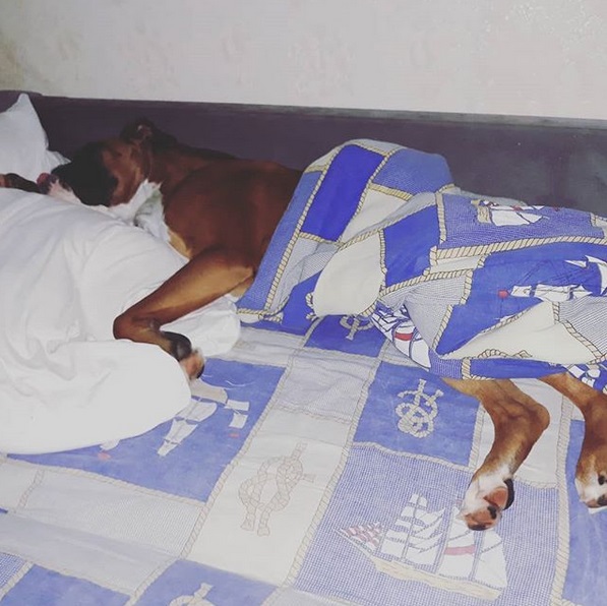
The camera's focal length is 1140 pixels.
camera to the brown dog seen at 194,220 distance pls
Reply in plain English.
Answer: Seen from the camera, the brown dog seen at 194,220 lies at a depth of 185.6 centimeters.
